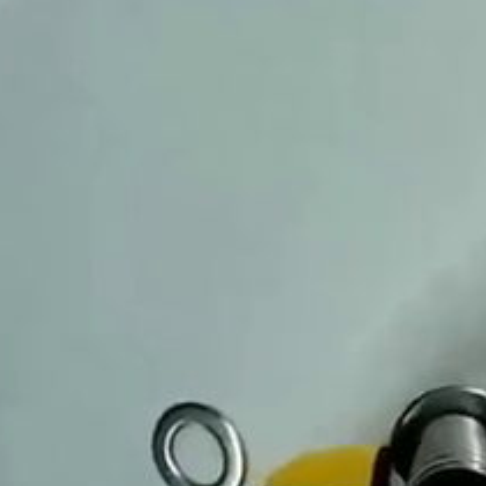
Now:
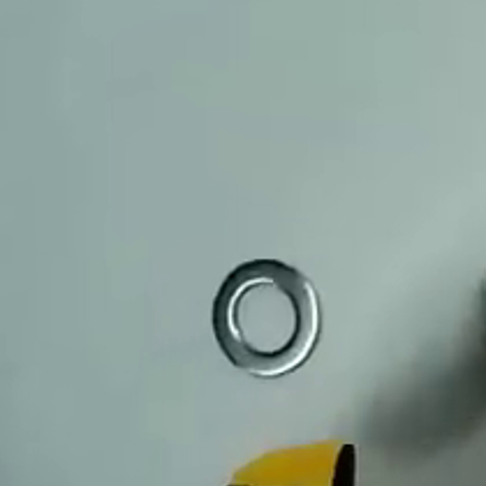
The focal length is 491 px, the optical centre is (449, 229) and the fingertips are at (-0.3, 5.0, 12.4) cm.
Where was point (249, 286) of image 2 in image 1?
[179, 426]
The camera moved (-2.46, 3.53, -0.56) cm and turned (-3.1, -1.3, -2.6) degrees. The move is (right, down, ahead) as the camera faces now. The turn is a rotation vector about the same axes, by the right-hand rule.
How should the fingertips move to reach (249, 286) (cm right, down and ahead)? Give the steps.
Same point in image 1: (179, 426)
Lens distortion: too large to triangulate
Estimated depth ≈ 14.8 cm
Right of the camera ≈ -6.4 cm
Down from the camera ≈ 1.8 cm
Offset = (right, down, depth) - fingertips = (-6.4, 1.8, 14.8) - (-0.3, 5.0, 12.4) = (-6.1, -3.2, 2.4) cm
Would closing now pinch that exact spot? no
